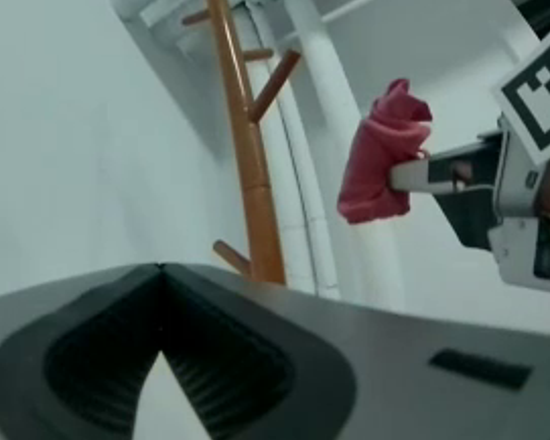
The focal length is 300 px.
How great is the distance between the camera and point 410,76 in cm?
91.1

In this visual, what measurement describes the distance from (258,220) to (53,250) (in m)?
0.42

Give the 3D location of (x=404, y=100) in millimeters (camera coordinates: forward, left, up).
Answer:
(276, -123, 100)

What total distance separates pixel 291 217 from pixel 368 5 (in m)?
0.80

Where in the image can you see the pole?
[242,147]

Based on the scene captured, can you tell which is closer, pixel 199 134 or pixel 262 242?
pixel 262 242

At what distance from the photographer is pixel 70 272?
516 millimetres

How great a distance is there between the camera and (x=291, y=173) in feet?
2.65

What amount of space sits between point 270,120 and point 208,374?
2.610 ft

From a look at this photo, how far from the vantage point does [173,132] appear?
92.0 cm

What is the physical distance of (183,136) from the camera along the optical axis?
97.2 centimetres

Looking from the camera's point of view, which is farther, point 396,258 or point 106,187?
point 396,258

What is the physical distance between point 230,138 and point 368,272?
73.4 cm

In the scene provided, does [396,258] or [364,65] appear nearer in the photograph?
[396,258]

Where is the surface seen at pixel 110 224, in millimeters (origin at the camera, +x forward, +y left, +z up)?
(628, 355, -26)

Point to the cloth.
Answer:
[386,153]

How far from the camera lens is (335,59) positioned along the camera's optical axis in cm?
79.2

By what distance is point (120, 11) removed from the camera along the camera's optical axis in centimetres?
73.4

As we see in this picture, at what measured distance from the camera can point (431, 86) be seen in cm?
89.0
